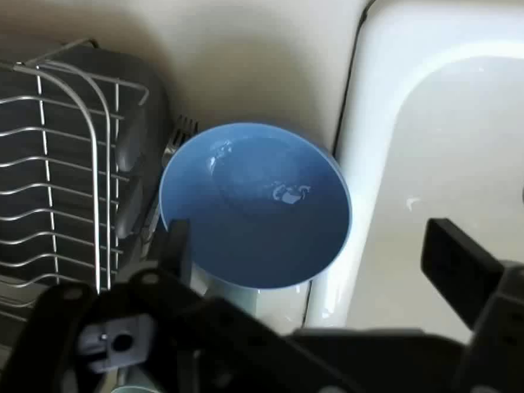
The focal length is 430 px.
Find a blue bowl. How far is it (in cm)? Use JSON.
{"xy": [259, 204], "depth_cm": 44.7}
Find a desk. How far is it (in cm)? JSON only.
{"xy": [247, 74], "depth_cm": 38.6}
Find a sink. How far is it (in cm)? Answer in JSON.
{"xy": [465, 133], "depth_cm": 55.2}
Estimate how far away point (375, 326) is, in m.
0.722
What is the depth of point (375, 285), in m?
0.683
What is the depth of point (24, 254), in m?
0.509
